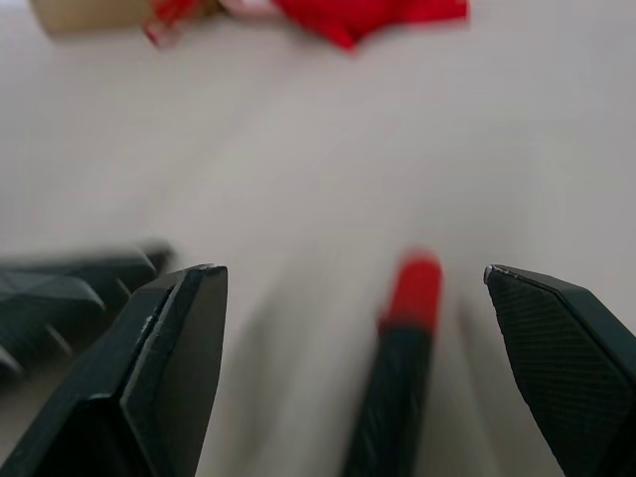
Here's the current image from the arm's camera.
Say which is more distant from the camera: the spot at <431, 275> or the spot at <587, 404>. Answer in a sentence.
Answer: The spot at <431, 275> is the more distant one.
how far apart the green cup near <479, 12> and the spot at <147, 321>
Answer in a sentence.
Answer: I can't see the green cup here.
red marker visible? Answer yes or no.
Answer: Yes.
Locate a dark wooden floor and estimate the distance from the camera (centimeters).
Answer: The camera can't see the dark wooden floor from here.
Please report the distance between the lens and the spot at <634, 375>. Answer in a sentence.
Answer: The depth is 5.6 cm.
